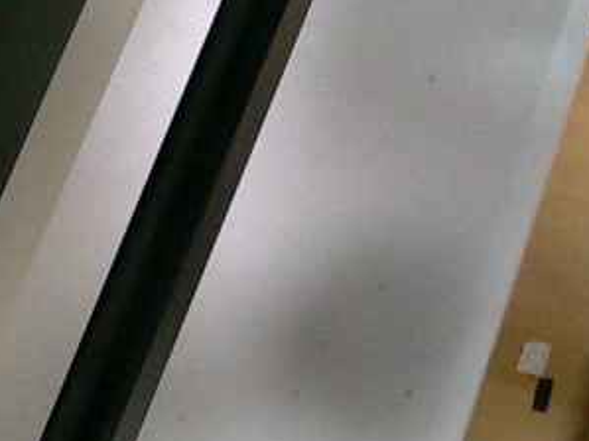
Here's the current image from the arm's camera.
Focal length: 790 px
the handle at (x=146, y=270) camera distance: 9 centimeters
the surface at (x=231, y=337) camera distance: 25 centimeters
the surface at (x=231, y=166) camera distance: 9 centimeters
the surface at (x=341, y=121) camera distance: 26 centimeters
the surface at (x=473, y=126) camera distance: 26 centimeters
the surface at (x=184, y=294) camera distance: 9 centimeters
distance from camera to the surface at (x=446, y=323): 24 centimeters
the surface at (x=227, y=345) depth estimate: 25 centimeters
